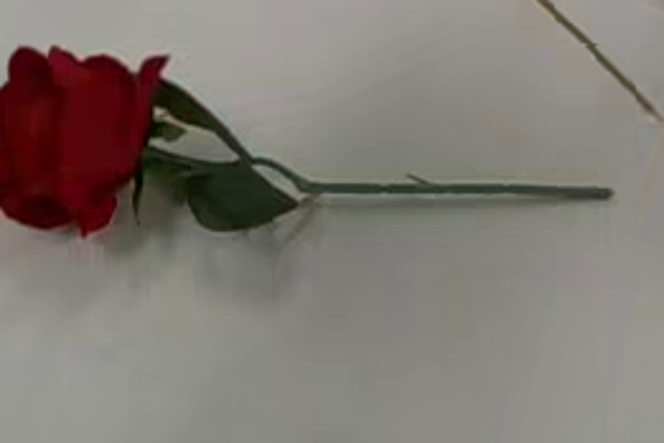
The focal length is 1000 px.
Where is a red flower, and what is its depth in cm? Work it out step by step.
Position in the image: (57, 141)
Edges: (57, 225), (82, 59)
Size in the image = sqrt((82 - 57)^2 + (225 - 59)^2) = 168 px
Physical size ≈ 7.4 cm
Depth = focal length * physical size / size in the image = 1000 * 7.4 / 168 = 44.0 cm
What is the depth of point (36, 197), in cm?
42.6
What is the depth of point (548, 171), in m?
0.55
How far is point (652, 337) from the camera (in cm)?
49.0
